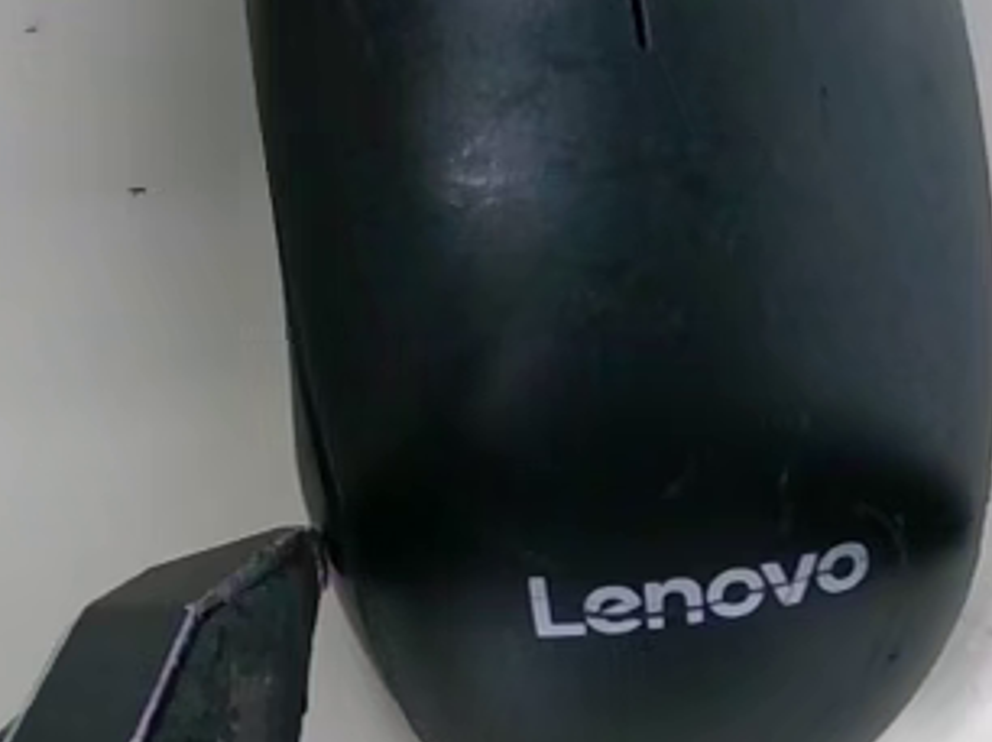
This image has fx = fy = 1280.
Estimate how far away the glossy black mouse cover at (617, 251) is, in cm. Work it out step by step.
True size ≈ 5.8 cm
Opposite edges: (287, 290), (986, 209)
Size in the image = √((986 - 287)² + (290 - 209)²) = 704 px
Distance from the camera = focal length · true size / size in the image = 1280 · 5.8 / 704 = 10.5 cm
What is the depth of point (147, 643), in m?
0.072
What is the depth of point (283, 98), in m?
0.104
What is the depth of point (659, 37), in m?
0.098
